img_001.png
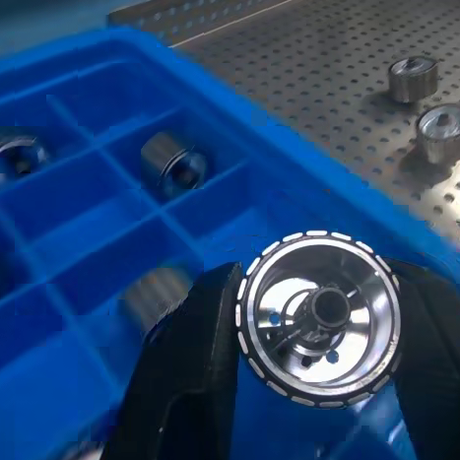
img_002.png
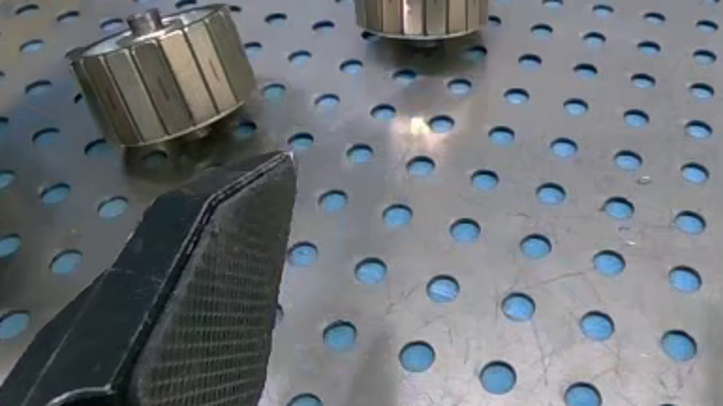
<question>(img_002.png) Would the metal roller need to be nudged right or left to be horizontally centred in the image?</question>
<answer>right</answer>
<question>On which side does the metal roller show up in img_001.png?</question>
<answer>right</answer>
